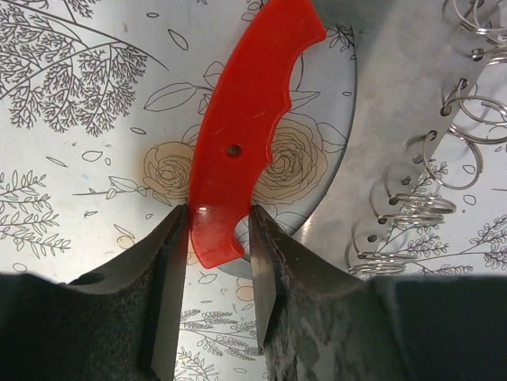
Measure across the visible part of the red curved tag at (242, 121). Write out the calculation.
Physical size: about 2.6 cm
Edges: (206, 108), (274, 134)
Size in pixels = sqrt((274 - 206)^2 + (134 - 108)^2) = 73 px
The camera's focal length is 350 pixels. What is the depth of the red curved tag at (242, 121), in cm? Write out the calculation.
Distance from the camera = focal length * physical size / size in pixels = 350 * 2.6 / 73 = 12.5 cm
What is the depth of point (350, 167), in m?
0.142
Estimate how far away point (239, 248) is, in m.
0.159
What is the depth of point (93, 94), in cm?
12.8
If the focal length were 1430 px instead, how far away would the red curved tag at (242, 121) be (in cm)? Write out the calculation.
Distance from the camera = focal length * physical size / size in pixels = 1430 * 2.6 / 73 = 50.9 cm
